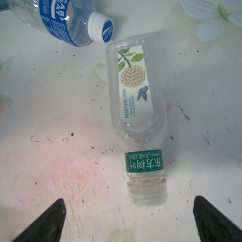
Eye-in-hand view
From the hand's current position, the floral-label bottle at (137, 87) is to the right.
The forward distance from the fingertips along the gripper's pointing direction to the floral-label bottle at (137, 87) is 7.4 cm.
